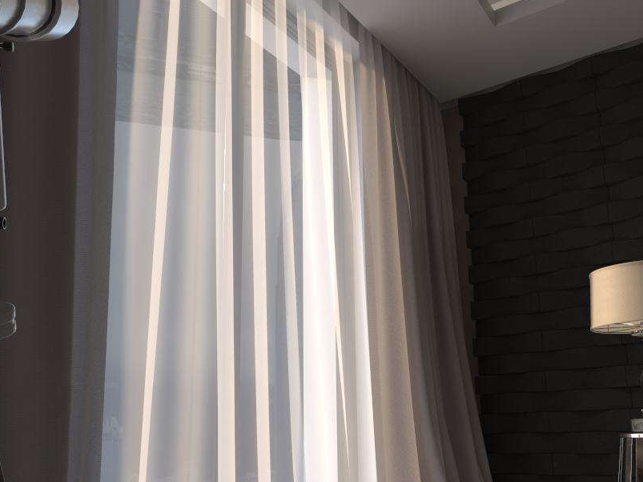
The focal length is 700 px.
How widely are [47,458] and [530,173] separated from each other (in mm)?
2937

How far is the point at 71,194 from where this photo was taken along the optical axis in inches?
63.6

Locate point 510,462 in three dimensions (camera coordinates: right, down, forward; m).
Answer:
(0.96, 1.12, 3.49)

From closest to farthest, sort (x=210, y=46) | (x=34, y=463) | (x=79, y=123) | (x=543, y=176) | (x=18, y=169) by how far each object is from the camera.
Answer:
(x=34, y=463) → (x=18, y=169) → (x=79, y=123) → (x=210, y=46) → (x=543, y=176)

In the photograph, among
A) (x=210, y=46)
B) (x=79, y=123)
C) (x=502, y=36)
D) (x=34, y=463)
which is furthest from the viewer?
(x=502, y=36)

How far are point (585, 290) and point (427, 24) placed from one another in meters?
1.51

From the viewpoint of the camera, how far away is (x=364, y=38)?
342cm

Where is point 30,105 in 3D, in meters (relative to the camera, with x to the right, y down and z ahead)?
(-0.63, -0.30, 1.61)

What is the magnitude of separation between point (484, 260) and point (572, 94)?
0.99m

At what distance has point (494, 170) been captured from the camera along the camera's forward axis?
3.86 m

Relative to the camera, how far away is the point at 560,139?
363 cm

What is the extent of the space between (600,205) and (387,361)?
52.7 inches

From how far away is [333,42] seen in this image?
10.2 ft

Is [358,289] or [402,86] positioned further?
[402,86]

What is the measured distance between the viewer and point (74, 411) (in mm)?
1580

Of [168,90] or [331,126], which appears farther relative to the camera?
[331,126]

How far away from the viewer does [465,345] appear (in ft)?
12.0

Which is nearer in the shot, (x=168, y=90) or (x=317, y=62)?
(x=168, y=90)

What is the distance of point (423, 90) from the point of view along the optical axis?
3921 millimetres

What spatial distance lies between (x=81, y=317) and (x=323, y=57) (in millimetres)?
1739

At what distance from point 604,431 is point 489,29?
199 cm

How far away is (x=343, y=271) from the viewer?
2.95m

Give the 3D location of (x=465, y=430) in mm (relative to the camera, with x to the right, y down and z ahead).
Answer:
(696, 917, 3347)
